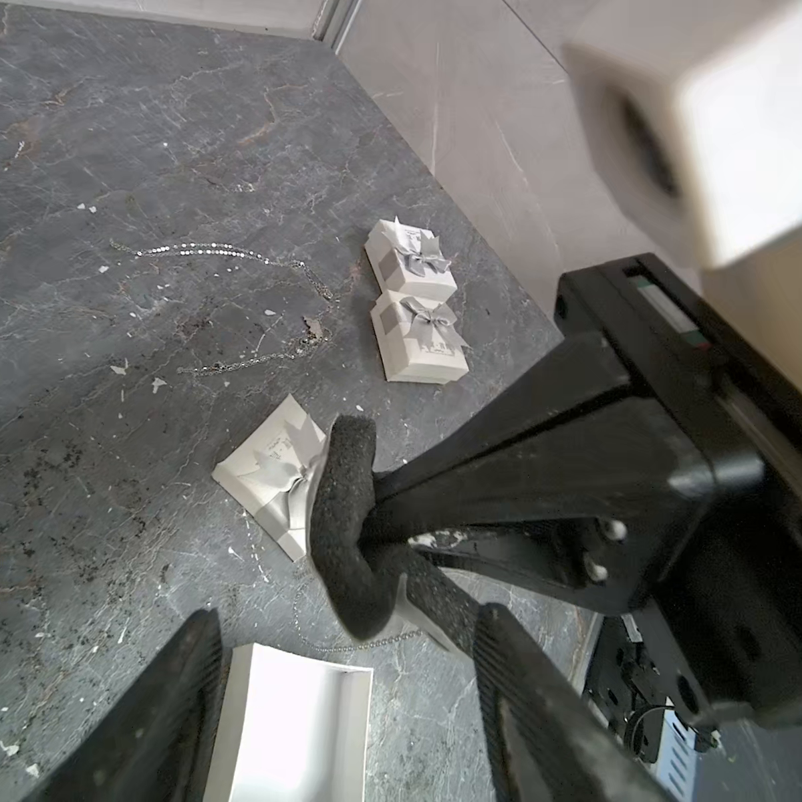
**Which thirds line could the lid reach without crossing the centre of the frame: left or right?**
left

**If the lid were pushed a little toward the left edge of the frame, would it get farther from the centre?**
yes

